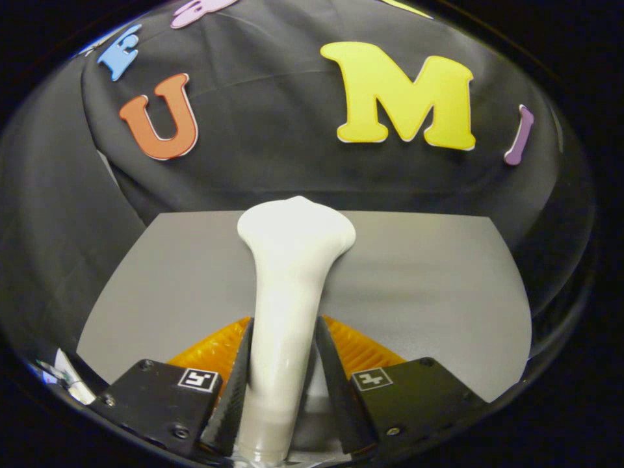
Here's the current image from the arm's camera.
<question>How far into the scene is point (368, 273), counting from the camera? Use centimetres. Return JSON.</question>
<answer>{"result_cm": 19}</answer>
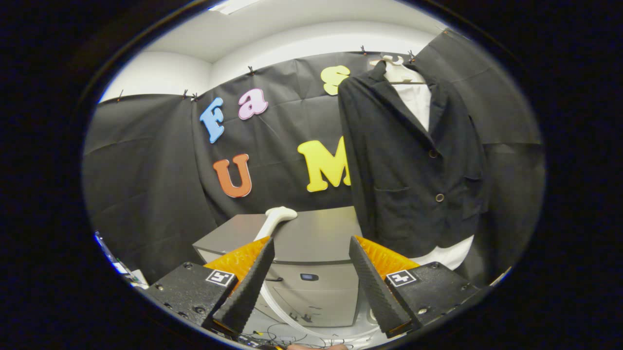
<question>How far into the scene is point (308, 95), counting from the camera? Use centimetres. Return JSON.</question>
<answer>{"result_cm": 81}</answer>
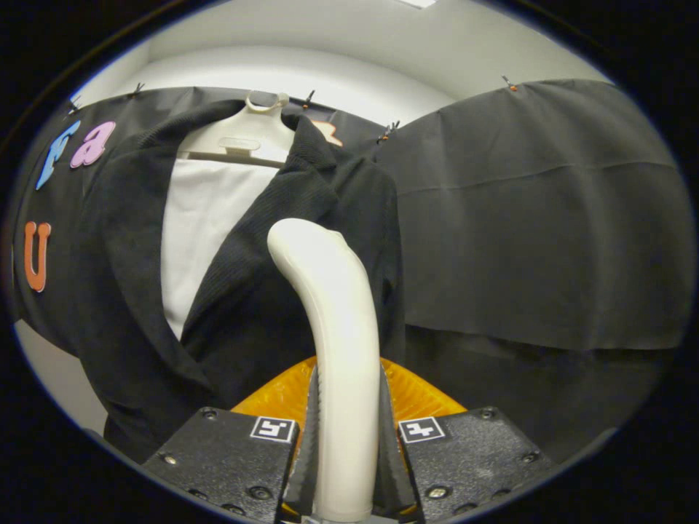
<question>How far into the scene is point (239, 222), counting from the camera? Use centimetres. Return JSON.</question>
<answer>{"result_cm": 18}</answer>
